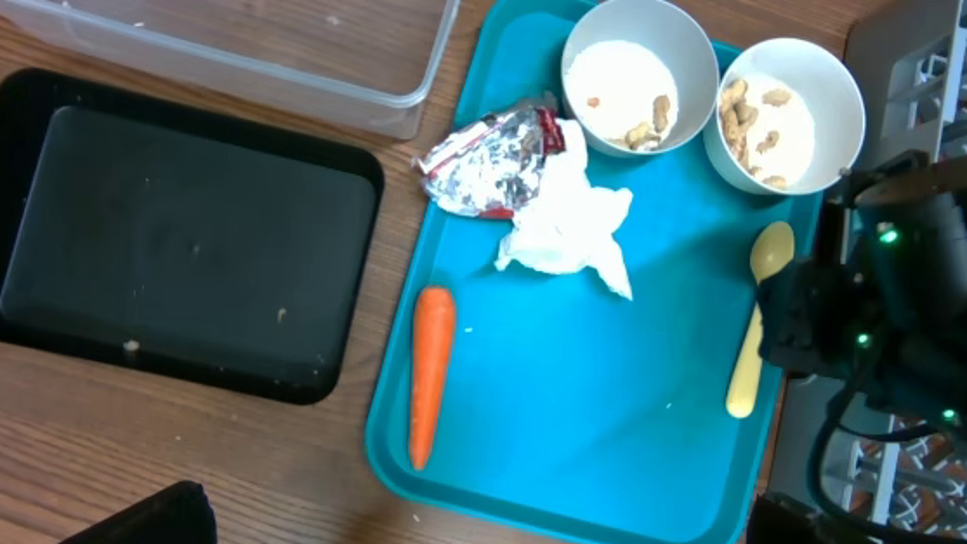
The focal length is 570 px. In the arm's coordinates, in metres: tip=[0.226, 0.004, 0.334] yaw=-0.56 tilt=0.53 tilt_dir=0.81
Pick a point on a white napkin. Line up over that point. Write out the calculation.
White napkin: pixel (561, 242)
Spot straight below the gripper: (428, 386)
Error right in the picture ≈ 0.095 m
Error up in the picture ≈ 0.106 m
Picture right, in the arm's axes = (cos(yaw), sin(yaw)) = (cos(-0.56), sin(-0.56)) = (0.847, -0.531)
Picture up, in the arm's axes = (-sin(yaw), cos(yaw)) = (0.531, 0.847)
Move = error right · picture right + error up · picture up = 0.095 · (0.847, -0.531) + 0.106 · (0.531, 0.847) = (0.137, 0.039) m
Goal = tip + move = (0.226, 0.004) + (0.137, 0.039) = (0.363, 0.043) m
Length of the move = √(0.137² + 0.039²) = 0.142 m
Lined up before the move (within 0.02 m)? 0.142 ≥ 0.02, so no
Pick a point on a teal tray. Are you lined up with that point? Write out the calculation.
Teal tray: pixel (592, 451)
Spot straight below the gripper: (428, 386)
Error right in the picture ≈ 0.129 m
Error up in the picture ≈ -0.051 m
Picture right, in the arm's axes = (cos(yaw), sin(yaw)) = (cos(-0.56), sin(-0.56)) = (0.847, -0.531)
Picture up, in the arm's axes = (-sin(yaw), cos(yaw)) = (0.531, 0.847)
Move = error right · picture right + error up · picture up = 0.129 · (0.847, -0.531) + (-0.051) · (0.531, 0.847) = (0.082, -0.112) m
Goal = tip + move = (0.226, 0.004) + (0.082, -0.112) = (0.308, -0.108) m
Length of the move = √(0.082² + (-0.112)²) = 0.139 m
Lined up (within 0.02 m)? 0.139 ≥ 0.02, so no
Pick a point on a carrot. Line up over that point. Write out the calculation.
Carrot: pixel (434, 311)
Spot straight below the gripper: (428, 386)
Error right in the picture ≈ 0.004 m
Error up in the picture ≈ 0.054 m
Picture right, in the arm's axes = (cos(yaw), sin(yaw)) = (cos(-0.56), sin(-0.56)) = (0.847, -0.531)
Picture up, in the arm's axes = (-sin(yaw), cos(yaw)) = (0.531, 0.847)
Move = error right · picture right + error up · picture up = 0.004 · (0.847, -0.531) + 0.054 · (0.531, 0.847) = (0.032, 0.044) m
Goal = tip + move = (0.226, 0.004) + (0.032, 0.044) = (0.258, 0.048) m
Length of the move = √(0.032² + 0.044²) = 0.054 m
Lined up before the move (within 0.02 m)? 0.054 ≥ 0.02, so no
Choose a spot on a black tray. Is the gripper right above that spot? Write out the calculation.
Black tray: pixel (160, 244)
Spot straight below the gripper: (428, 386)
Error right in the picture ≈ -0.200 m
Error up in the picture ≈ 0.103 m
Picture right, in the arm's axes = (cos(yaw), sin(yaw)) = (cos(-0.56), sin(-0.56)) = (0.847, -0.531)
Picture up, in the arm's axes = (-sin(yaw), cos(yaw)) = (0.531, 0.847)
Move = error right · picture right + error up · picture up = -0.200 · (0.847, -0.531) + 0.103 · (0.531, 0.847) = (-0.115, 0.193) m
Goal = tip + move = (0.226, 0.004) + (-0.115, 0.193) = (0.111, 0.197) m
Length of the move = √((-0.115)² + 0.193²) = 0.225 m
Lined up (within 0.02 m)? 0.225 ≥ 0.02, so no
